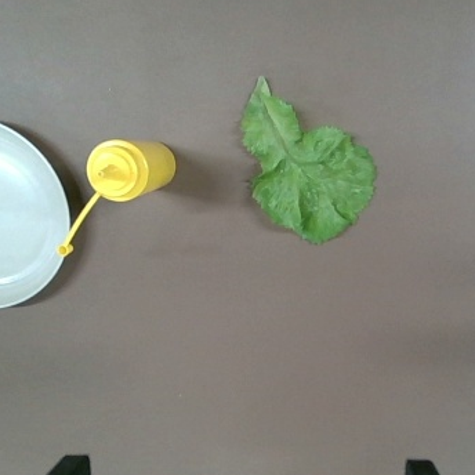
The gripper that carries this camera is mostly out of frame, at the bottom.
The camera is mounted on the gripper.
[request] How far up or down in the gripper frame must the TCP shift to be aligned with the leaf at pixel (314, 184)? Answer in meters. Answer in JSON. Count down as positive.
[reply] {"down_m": -0.109}
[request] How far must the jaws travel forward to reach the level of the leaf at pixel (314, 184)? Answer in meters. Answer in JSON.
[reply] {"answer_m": 0.394}
